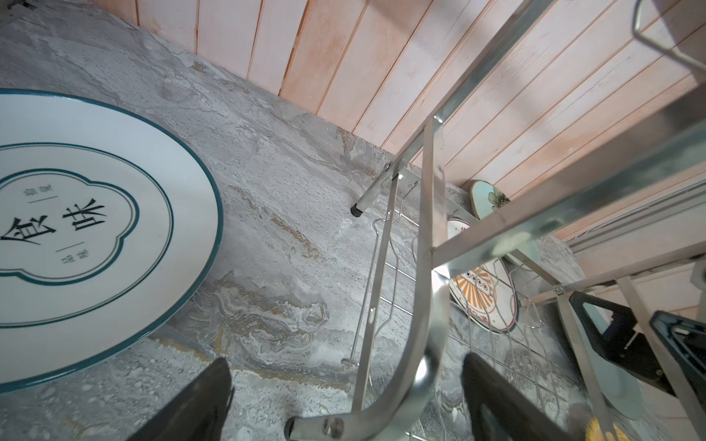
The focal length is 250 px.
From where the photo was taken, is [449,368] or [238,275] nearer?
[238,275]

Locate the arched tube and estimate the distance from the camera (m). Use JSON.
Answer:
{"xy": [416, 366], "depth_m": 0.102}

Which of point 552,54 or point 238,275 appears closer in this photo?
point 238,275

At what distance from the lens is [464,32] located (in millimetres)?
344

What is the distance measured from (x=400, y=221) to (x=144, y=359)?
0.318m

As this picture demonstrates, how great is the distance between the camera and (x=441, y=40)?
0.350 m

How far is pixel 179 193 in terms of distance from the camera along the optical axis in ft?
0.725

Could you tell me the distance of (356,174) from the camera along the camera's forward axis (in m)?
0.376

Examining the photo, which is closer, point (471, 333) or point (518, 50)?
point (471, 333)

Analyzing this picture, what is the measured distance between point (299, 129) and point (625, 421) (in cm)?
71.8

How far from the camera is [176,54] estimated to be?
309 mm

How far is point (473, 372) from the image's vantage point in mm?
85

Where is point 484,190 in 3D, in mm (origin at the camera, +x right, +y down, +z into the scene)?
(311, -76, 552)

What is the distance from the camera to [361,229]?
32.5 centimetres

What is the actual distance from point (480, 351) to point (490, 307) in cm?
7.5

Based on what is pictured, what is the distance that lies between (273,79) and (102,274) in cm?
32.4

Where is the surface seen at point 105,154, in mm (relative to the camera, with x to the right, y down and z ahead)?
(-202, -57, 207)

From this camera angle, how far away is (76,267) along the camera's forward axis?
169mm
